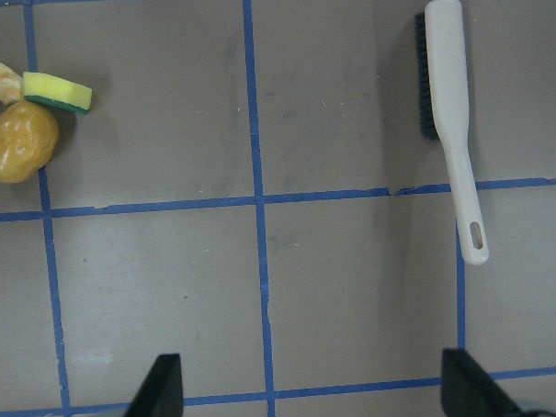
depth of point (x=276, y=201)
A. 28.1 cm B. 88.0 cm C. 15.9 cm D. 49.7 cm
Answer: D. 49.7 cm
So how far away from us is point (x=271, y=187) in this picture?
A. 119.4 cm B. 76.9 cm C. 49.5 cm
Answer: C. 49.5 cm
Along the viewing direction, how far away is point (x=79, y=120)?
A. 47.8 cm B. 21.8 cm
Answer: A. 47.8 cm
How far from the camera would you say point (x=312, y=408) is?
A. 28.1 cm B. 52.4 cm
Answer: B. 52.4 cm
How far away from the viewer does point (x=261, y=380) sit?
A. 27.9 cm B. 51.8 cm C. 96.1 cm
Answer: B. 51.8 cm
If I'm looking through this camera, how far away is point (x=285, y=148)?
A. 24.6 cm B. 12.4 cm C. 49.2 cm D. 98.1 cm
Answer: C. 49.2 cm
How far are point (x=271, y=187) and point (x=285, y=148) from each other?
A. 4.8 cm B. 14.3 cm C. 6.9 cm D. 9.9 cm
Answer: A. 4.8 cm
